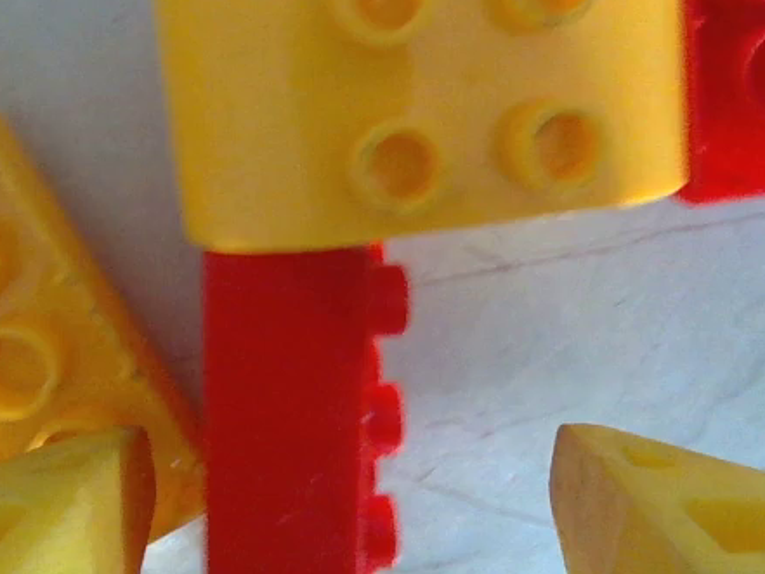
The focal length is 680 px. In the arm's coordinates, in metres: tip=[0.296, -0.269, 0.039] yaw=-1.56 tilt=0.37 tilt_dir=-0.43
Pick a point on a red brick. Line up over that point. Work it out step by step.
Red brick: pixel (295, 377)
Spot straight below the gripper: (351, 462)
Error right in the picture ≈ -0.009 m
Error up in the picture ≈ 0.017 m
Picture right, in the arm's axes = (cos(yaw), sin(yaw)) = (cos(-1.56), sin(-1.56)) = (0.011, -1.000)
Picture up, in the arm's axes = (-sin(yaw), cos(yaw)) = (1.000, 0.011)
Move = error right * picture right + error up * picture up = -0.009 * (0.011, -1.000) + 0.017 * (1.000, 0.011) = (0.017, 0.009) m
Target = tip + move = (0.296, -0.269) + (0.017, 0.009) = (0.313, -0.260) m
Length of the move = sqrt(0.017^2 + 0.009^2) = 0.019 m
Lined up already (within 0.02 m)? 0.019 < 0.02, so yes
